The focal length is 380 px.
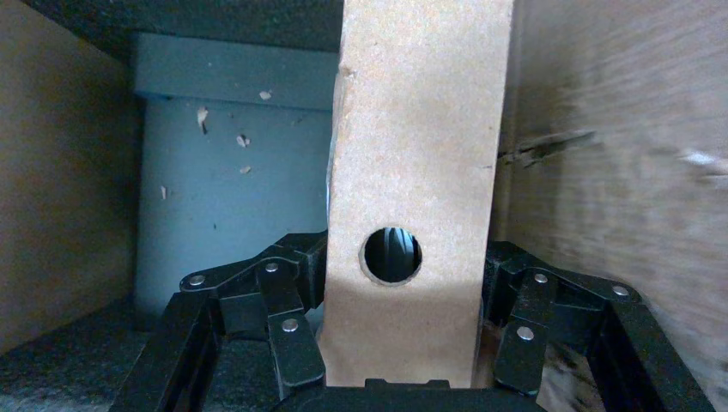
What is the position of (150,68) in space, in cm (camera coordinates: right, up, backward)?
(-15.0, 9.9, -25.9)

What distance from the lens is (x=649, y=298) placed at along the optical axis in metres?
0.103

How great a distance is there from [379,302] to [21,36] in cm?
28.1

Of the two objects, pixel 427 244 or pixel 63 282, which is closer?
pixel 427 244

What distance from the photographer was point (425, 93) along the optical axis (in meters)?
0.119

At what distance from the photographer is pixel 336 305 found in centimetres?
12.5

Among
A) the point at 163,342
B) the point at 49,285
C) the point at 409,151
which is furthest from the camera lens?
the point at 49,285

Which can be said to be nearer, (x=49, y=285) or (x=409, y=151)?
(x=409, y=151)

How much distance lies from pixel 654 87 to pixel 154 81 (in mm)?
283

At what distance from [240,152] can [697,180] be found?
0.257m

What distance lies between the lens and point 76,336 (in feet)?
0.869

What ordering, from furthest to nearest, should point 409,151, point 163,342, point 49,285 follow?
point 49,285 → point 409,151 → point 163,342

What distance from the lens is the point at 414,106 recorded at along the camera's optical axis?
0.391ft

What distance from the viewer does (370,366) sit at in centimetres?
12.6

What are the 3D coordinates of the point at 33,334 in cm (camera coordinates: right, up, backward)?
(-22.9, -8.6, -25.6)

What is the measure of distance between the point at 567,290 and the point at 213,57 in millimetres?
259

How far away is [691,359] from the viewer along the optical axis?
9.2 cm

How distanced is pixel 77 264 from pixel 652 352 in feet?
1.147

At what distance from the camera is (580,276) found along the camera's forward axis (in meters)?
0.112

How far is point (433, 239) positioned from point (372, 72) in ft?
0.187

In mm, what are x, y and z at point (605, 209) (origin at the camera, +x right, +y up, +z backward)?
(77, 0, -120)

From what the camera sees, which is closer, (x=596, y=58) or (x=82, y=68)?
(x=596, y=58)

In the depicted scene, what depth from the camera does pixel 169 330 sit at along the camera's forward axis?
8.8 centimetres
